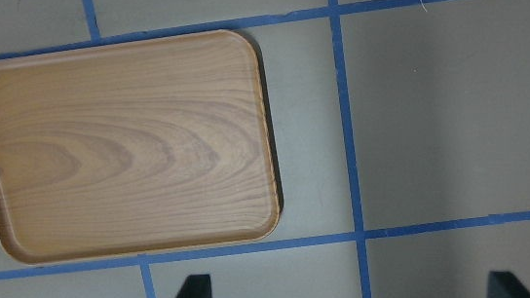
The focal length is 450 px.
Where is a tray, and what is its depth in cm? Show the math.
Location: (134, 145)
Edge pixels: (120, 44), (143, 251)
Size in the image = √((143 − 120)² + (251 − 44)²) = 208 px
True size ≈ 22.6 cm
Depth = focal length × true size / size in the image = 450 × 22.6 / 208 = 48.9 cm
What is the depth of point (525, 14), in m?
0.443
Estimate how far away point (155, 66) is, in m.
0.458
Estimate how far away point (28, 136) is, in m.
0.475
